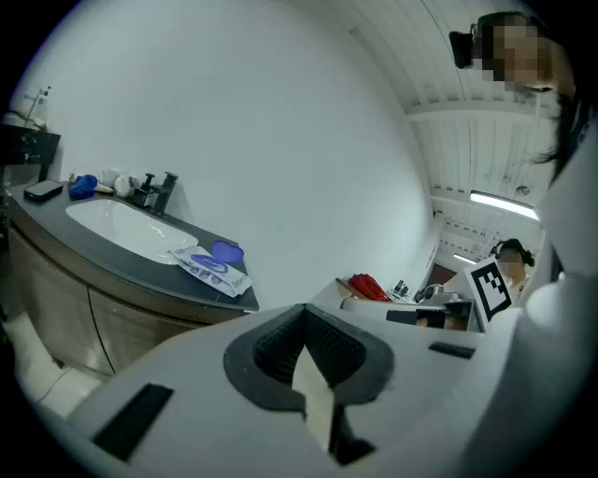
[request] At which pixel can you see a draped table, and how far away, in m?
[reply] I can't answer that: there isn't a draped table in the photo.
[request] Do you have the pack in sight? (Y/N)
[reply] Y
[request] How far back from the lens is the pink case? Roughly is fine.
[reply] I don't see any pink case in this image.
